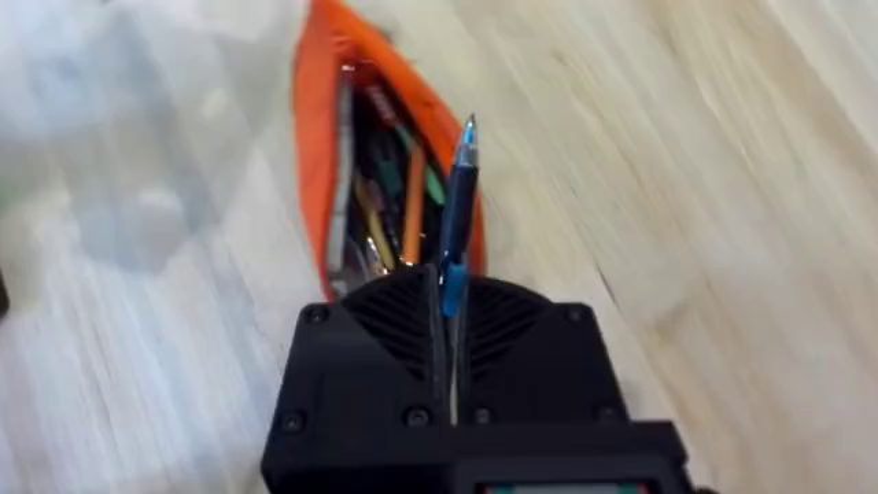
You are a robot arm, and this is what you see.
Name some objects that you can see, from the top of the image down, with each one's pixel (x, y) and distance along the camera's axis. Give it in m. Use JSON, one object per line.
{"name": "orange pencil case", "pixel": [351, 91], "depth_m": 0.292}
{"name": "green marker", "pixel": [434, 184], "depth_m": 0.326}
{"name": "orange pen", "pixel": [414, 196], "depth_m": 0.318}
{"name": "yellow pencil", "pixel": [372, 218], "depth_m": 0.333}

